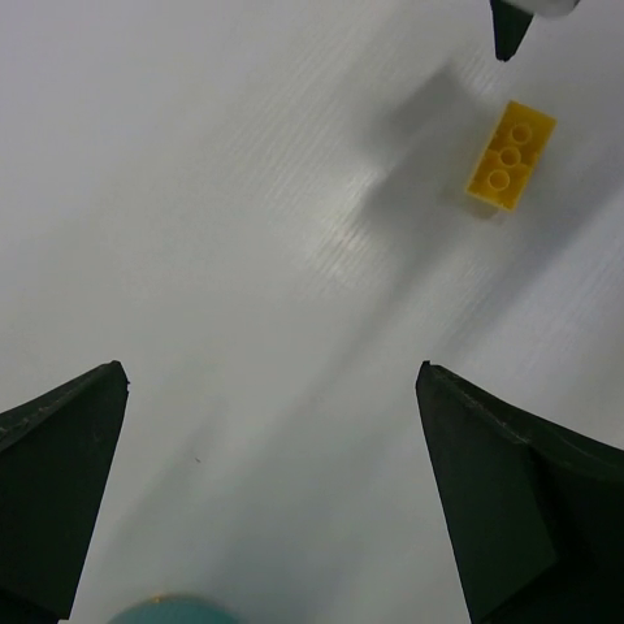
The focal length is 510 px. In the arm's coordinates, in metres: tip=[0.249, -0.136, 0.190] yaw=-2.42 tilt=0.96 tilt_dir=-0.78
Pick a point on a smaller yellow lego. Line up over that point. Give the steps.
Smaller yellow lego: pixel (523, 133)
Spot straight below the gripper: (311, 366)
Gap right in the picture ≈ 0.134 m
Gap up in the picture ≈ 0.140 m
Picture right, in the arm's axes = (cos(yaw), sin(yaw)) = (cos(-2.42), sin(-2.42)) = (-0.751, -0.661)
Picture up, in the arm's axes = (-sin(yaw), cos(yaw)) = (0.661, -0.751)
Move = gap right × picture right + gap up × picture up = 0.134 × (-0.751, -0.661) + 0.140 × (0.661, -0.751) = (-0.008, -0.194) m
Goal = tip + move = (0.249, -0.136) + (-0.008, -0.194) = (0.241, -0.330) m
Length of the move = √((-0.008)² + (-0.194)²) = 0.194 m
Lined up to begin with (within 0.02 m)? 0.194 ≥ 0.02, so no
